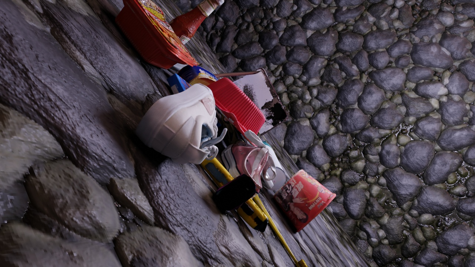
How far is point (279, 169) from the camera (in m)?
0.949
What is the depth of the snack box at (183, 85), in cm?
75.2
